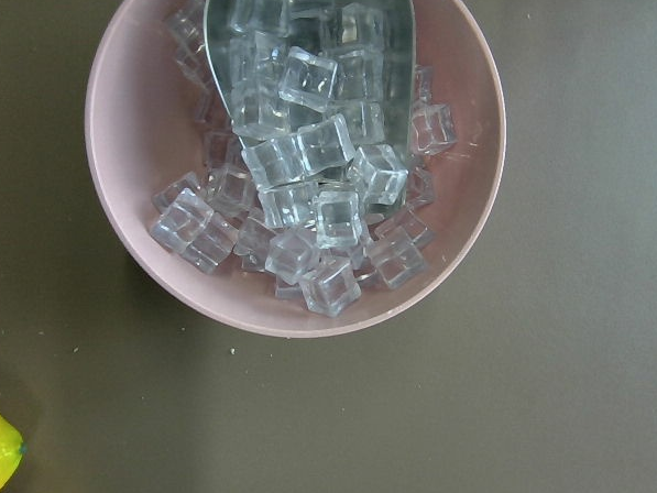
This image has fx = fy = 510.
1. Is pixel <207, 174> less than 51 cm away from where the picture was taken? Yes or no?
Yes.
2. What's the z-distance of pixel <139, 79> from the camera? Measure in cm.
26.3 cm.
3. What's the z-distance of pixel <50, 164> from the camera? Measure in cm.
32.7 cm.
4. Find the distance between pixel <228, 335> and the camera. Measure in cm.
33.9 cm.
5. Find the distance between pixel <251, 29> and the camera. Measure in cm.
25.1 cm.
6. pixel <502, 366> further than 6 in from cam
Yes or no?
Yes.
